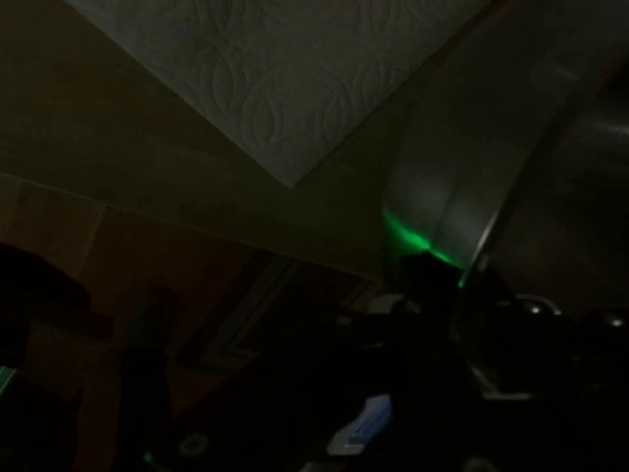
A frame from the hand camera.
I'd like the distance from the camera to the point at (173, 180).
26.2 centimetres
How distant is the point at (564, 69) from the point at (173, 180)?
19.7 centimetres
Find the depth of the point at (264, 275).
151.0 centimetres
